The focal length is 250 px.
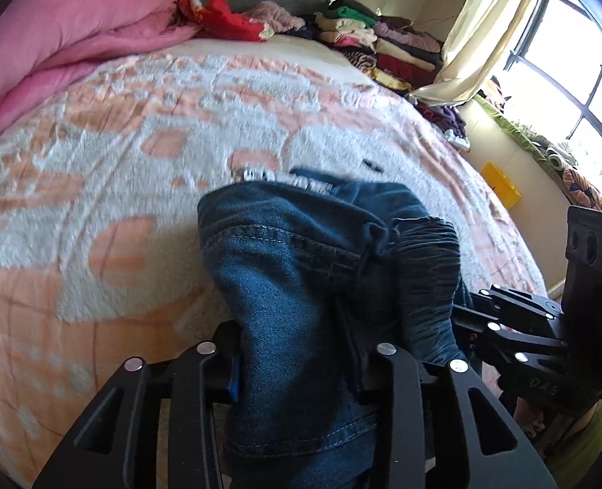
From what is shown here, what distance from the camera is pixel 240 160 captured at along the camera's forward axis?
21.3 cm

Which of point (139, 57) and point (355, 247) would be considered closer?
point (355, 247)

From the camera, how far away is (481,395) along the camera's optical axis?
49 mm

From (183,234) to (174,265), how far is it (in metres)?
0.02

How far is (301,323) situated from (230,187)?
0.08 meters

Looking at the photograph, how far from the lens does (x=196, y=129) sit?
0.22 m

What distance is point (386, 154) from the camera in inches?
12.99

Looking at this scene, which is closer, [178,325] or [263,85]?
[178,325]

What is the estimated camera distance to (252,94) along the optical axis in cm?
30.7

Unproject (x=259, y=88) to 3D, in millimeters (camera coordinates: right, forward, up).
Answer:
(-63, 329, 245)

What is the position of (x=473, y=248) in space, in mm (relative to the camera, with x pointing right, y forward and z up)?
(219, 259, -6)

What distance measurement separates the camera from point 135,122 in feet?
0.66

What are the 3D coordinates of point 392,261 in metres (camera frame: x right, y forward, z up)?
(0.046, 0.119, -0.008)

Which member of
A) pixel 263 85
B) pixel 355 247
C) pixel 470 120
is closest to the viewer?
pixel 355 247

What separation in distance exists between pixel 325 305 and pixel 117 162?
0.21 m

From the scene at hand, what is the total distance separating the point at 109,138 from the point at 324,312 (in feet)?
0.84

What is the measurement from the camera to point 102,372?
8.6cm

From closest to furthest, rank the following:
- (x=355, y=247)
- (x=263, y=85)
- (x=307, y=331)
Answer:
(x=307, y=331) < (x=355, y=247) < (x=263, y=85)

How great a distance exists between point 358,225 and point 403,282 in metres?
0.04

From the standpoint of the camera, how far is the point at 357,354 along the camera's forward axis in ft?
0.26

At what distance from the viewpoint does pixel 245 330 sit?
9.1cm

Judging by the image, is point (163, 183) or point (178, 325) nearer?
point (178, 325)

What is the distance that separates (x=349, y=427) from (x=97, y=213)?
0.681 feet
